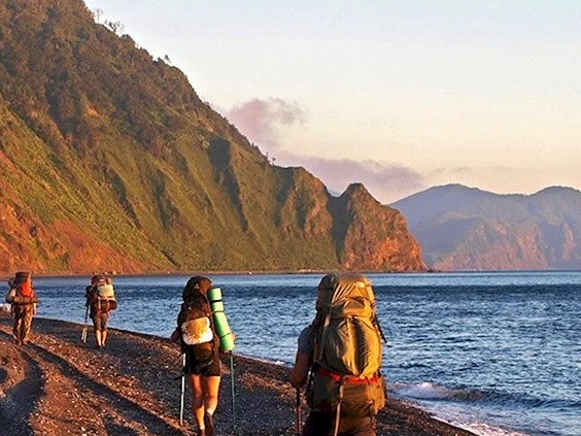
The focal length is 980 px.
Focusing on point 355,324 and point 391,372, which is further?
point 391,372

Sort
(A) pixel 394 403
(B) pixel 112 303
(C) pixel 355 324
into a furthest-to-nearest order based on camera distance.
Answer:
(B) pixel 112 303 → (A) pixel 394 403 → (C) pixel 355 324

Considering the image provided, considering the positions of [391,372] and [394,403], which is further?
[391,372]

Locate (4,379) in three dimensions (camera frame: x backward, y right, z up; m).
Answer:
(-18.15, -5.40, -3.05)

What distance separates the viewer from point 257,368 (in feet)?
83.8

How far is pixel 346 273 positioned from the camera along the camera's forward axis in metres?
7.83

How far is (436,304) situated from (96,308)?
5659 centimetres

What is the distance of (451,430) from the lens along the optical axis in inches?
662

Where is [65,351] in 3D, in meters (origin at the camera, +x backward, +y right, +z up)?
(-25.88, -6.04, -3.59)

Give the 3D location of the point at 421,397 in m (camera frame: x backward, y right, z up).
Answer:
(-23.22, 3.13, -4.27)

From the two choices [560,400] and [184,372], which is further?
[560,400]

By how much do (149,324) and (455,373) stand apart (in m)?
23.4

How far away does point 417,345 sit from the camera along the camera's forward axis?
38.7m

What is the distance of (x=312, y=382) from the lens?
24.5ft

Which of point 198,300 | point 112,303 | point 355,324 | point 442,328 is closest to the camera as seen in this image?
point 355,324

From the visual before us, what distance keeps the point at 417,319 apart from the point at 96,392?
41.8m

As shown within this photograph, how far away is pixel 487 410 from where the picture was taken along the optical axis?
21320 millimetres

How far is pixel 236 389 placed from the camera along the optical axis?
2010 cm

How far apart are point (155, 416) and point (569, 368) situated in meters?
18.7

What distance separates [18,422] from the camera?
13.2 meters

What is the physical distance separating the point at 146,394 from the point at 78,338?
580 inches

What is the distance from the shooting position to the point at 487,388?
82.0 feet

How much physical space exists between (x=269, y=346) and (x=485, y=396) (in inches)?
600
